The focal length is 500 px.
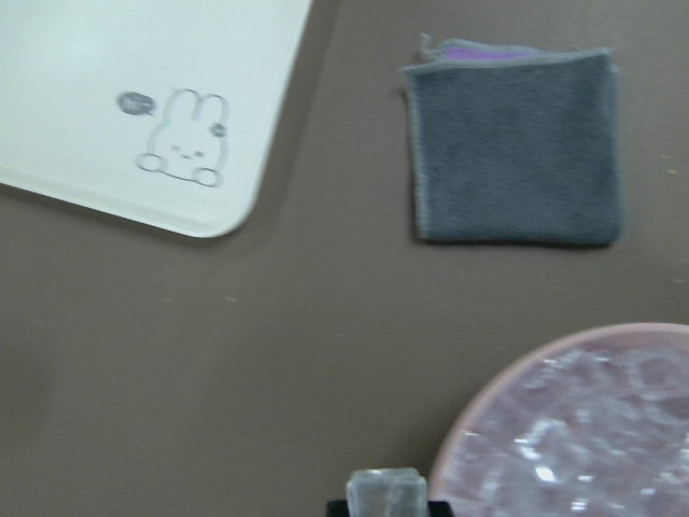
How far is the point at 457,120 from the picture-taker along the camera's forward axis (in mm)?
318

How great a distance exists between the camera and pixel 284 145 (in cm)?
33.5

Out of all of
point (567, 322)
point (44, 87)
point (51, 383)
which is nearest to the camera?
point (567, 322)

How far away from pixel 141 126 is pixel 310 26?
0.136 m

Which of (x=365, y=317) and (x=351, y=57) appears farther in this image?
(x=351, y=57)

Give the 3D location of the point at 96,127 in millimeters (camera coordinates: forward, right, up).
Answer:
(347, -174, 90)

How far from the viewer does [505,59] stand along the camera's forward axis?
1.052 ft

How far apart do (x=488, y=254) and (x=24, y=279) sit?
310 millimetres

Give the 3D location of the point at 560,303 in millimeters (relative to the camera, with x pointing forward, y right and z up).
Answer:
(306, 132, -28)

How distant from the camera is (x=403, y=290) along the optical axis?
1.036ft

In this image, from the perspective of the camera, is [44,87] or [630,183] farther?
[44,87]

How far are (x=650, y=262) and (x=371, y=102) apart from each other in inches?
7.98

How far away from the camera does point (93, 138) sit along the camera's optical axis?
13.62 inches

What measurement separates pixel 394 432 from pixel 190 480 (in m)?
0.131

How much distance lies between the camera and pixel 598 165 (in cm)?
30.3

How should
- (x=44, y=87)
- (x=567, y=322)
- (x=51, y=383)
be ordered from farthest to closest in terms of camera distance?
(x=44, y=87), (x=51, y=383), (x=567, y=322)

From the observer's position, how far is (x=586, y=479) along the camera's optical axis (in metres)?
0.245

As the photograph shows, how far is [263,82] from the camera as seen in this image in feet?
1.120

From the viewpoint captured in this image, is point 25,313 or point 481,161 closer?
point 481,161

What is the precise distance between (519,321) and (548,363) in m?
0.070

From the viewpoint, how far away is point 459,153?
1.033ft

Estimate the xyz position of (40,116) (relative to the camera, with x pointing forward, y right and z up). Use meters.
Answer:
(0.352, -0.217, 0.099)

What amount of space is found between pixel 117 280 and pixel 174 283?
39 mm
